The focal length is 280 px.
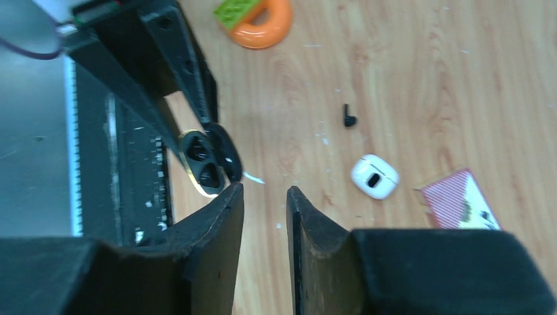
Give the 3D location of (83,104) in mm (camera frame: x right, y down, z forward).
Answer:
(-270, -72, 391)

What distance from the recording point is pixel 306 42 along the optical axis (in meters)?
0.383

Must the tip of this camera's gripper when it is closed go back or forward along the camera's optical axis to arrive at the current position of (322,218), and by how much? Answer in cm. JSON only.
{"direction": "back", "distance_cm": 5.3}

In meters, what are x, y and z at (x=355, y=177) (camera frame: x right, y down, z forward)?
(0.098, 0.026, 0.347)

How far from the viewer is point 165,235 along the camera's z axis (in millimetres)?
84

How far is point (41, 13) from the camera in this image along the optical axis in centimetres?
40.9

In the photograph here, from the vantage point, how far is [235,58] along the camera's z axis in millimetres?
387

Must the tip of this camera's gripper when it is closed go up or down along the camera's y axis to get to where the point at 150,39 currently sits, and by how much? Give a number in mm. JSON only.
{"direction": "up", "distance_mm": 97}

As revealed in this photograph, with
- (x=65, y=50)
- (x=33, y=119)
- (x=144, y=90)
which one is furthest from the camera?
(x=33, y=119)

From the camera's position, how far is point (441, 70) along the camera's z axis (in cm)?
36.8

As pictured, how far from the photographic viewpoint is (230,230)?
11.0 cm

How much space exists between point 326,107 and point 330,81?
0.118 feet

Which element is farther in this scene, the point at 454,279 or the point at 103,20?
the point at 103,20

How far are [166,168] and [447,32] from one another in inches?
16.48

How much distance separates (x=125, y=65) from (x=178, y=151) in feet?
0.228

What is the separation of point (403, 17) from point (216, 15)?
0.250 m

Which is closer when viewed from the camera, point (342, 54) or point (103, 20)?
point (103, 20)

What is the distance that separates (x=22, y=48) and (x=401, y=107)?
540 mm

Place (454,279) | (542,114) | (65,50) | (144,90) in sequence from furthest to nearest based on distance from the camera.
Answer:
(542,114), (144,90), (65,50), (454,279)

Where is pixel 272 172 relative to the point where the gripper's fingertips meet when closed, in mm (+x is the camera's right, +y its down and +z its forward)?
(1, 4, 221)

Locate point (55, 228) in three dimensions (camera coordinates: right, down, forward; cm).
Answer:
(-29.9, 9.9, 37.9)

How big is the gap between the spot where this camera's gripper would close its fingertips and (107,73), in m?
0.128

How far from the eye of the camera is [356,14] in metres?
0.382

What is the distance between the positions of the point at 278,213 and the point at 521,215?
0.303 meters

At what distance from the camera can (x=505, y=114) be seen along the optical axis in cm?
35.8

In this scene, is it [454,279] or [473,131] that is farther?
[473,131]

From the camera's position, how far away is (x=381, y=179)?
33.8 centimetres
